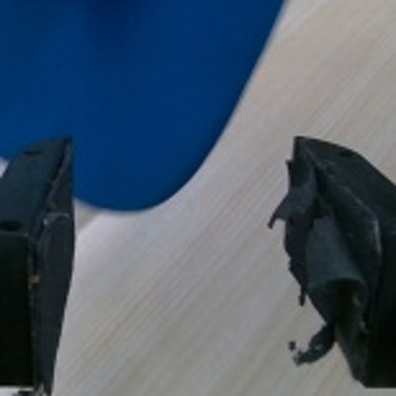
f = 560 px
In this photo, of the point at column 384, row 70 and the point at column 85, row 325, the one closer to the camera is the point at column 85, row 325.
In this photo, of the point at column 301, row 50 and the point at column 60, row 180, the one closer to the camera is the point at column 60, row 180.
In this photo, of the point at column 29, row 235 and the point at column 361, row 17, the one closer to the camera is the point at column 29, row 235.
